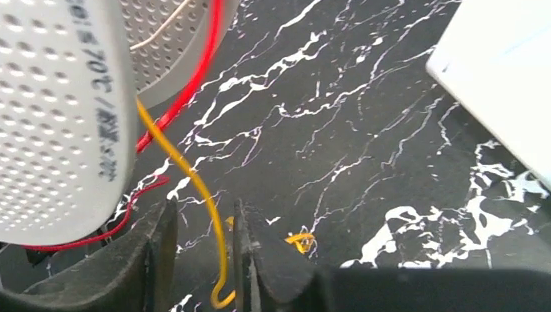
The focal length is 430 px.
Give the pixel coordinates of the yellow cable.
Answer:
(208, 200)

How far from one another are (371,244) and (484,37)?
16.1cm

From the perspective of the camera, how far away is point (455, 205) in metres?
0.30

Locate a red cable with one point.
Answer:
(217, 1)

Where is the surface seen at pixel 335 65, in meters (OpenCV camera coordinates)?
(0.052, -0.081, 0.398)

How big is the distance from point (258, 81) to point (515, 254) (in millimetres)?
255

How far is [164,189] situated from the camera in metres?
0.41

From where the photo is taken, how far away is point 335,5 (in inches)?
17.03

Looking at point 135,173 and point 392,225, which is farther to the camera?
point 135,173

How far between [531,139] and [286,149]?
0.575 ft

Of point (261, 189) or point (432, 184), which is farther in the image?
point (261, 189)

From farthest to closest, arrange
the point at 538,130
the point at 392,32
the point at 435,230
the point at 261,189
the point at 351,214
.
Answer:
the point at 392,32 > the point at 261,189 > the point at 351,214 > the point at 435,230 > the point at 538,130

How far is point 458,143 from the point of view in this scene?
1.059ft

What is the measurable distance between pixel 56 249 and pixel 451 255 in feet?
1.20

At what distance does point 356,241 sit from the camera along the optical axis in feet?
1.04

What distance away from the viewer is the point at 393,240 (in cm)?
30.7

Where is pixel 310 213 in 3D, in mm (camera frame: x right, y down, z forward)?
(26, 44, 339)

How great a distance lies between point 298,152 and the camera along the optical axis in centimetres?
36.9

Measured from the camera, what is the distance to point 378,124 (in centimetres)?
35.4
